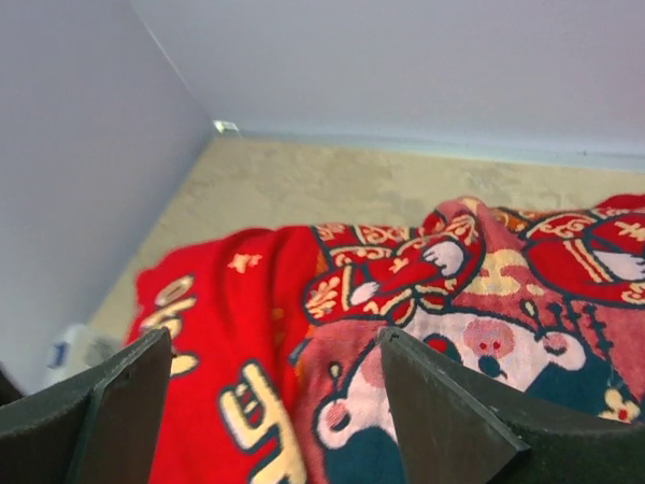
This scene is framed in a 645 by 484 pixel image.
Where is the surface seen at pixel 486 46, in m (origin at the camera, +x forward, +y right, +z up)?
(0.523, 0.176, 0.211)

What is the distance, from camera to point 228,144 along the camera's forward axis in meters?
0.832

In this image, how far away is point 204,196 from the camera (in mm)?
776

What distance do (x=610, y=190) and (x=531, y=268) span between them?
0.310 meters

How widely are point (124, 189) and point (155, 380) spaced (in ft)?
2.304

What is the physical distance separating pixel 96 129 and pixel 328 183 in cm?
36.8

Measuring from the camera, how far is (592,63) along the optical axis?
0.489 m

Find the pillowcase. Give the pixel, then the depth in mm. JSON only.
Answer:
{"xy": [463, 297], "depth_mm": 289}

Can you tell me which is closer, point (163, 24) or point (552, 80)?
point (552, 80)

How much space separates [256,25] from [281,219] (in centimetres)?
27.0

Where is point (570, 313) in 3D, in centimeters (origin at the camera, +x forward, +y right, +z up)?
(27.2, 13.8, -4.0)

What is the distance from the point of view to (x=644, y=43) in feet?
1.490

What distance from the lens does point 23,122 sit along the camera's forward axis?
0.603 metres

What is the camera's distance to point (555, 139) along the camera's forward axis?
583 mm

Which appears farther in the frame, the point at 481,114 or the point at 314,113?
the point at 314,113

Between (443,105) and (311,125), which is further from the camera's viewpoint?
(311,125)

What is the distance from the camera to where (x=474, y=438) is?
0.080 meters

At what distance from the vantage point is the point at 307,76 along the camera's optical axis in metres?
0.677
